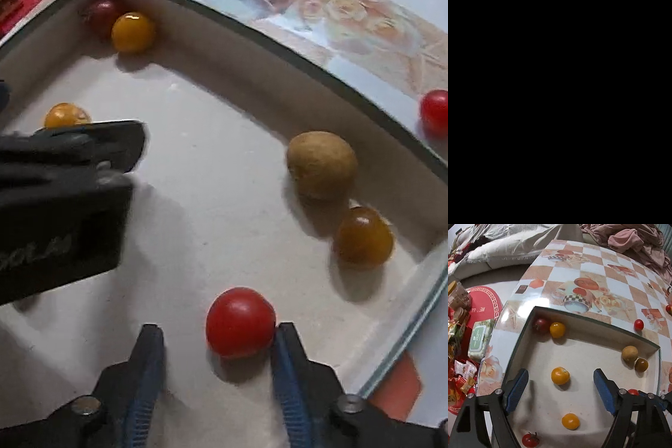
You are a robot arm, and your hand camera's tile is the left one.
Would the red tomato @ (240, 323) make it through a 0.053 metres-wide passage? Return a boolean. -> True
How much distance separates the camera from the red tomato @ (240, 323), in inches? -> 4.4 inches.
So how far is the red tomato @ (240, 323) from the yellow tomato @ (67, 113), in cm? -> That's roughly 10.9 centimetres.
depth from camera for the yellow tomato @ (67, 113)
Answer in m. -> I'd say 0.139 metres.
